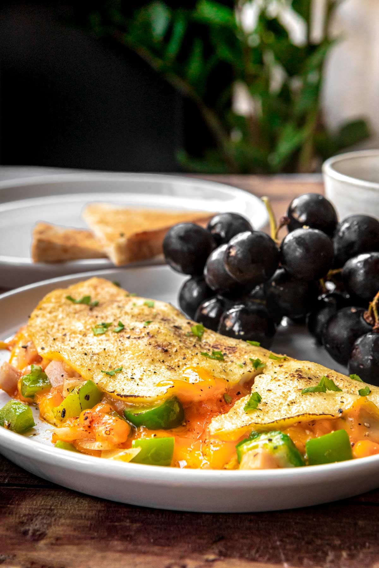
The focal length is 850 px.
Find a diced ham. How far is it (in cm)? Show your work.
Pixel: (258, 460)
Edge pixels: (241, 460), (276, 460)
Size in the image = 276 - 241 = 35 px
Real size ≈ 1.7 cm
Distance = focal length × real size / size in the image = 850 × 1.7 / 35 = 41.3 cm
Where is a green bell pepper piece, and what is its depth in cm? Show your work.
Pixel: (273, 447)
Edge pixels: (242, 440), (301, 455)
Size in the image = √((301 - 242)² + (455 - 440)²) = 61 px
Real size ≈ 3.0 cm
Distance = focal length × real size / size in the image = 850 × 3.0 / 61 = 41.8 cm
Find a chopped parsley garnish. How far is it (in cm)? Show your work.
Pixel: (322, 387)
Edge pixels: (301, 391), (336, 384)
Size in the image = √((336 - 301)² + (391 - 384)²) = 36 px
Real size ≈ 1.9 cm
Distance = focal length × real size / size in the image = 850 × 1.9 / 36 = 44.9 cm
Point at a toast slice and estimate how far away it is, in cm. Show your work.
Pixel: (135, 229)
Edge pixels: (93, 233), (206, 222)
Size in the image = √((206 - 93)² + (233 - 222)²) = 114 px
Real size ≈ 10.4 cm
Distance = focal length × real size / size in the image = 850 × 10.4 / 114 = 77.5 cm
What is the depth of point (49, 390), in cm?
49.5
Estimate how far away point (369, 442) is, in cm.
42.8
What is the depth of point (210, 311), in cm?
58.6
